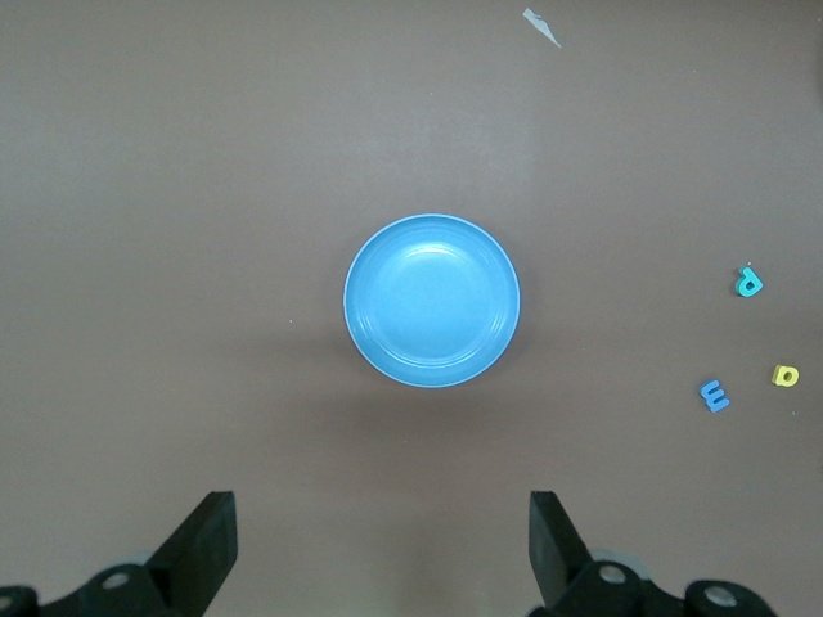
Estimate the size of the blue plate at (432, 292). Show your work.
Physical size ≈ 19.6 cm
Edge pixels: (343, 300), (518, 300)
Size in pixels = 518 - 343 = 175 px
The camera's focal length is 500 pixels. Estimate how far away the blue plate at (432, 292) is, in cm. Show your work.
Depth = focal length · physical size / size in pixels = 500 · 19.6 / 175 = 56.0 cm
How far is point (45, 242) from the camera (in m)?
0.576
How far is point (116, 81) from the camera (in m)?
0.546
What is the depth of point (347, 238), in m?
0.571
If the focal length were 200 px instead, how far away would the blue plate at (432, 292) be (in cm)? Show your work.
Depth = focal length · physical size / size in pixels = 200 · 19.6 / 175 = 22.4 cm
